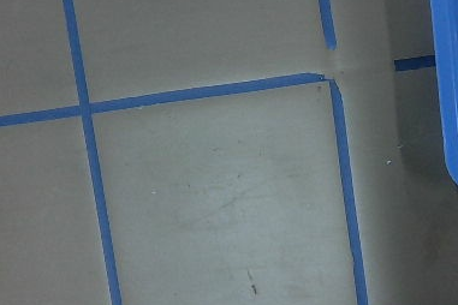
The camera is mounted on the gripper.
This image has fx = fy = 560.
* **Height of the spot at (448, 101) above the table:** 37 mm
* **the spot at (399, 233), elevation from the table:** 0 mm
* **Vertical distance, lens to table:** 519 mm
